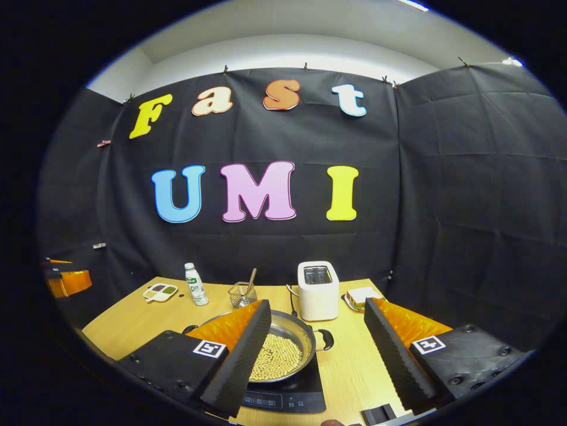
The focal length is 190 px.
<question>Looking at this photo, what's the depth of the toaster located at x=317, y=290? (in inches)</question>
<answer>That's 19.5 in.</answer>
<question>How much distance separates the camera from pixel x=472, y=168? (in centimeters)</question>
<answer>Around 49.0 cm.</answer>
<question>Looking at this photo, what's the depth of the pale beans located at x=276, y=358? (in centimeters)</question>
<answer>I'd estimate 31.2 cm.</answer>
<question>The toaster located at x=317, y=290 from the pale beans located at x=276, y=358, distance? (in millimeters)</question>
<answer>The distance is about 255 mm.</answer>
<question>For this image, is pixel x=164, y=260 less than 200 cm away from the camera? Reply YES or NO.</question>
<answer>YES</answer>
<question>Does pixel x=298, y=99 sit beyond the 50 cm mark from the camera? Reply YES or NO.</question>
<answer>YES</answer>
